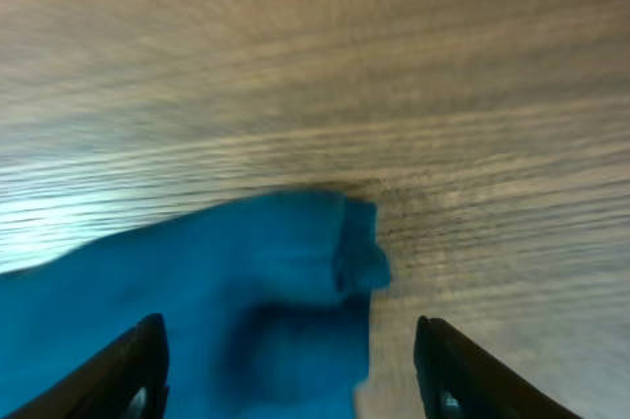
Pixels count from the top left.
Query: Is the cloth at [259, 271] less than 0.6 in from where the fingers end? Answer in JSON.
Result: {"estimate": false}
